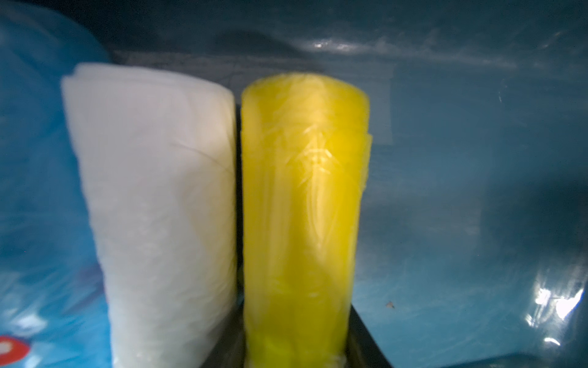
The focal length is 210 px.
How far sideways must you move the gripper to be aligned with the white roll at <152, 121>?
Left: 38 mm
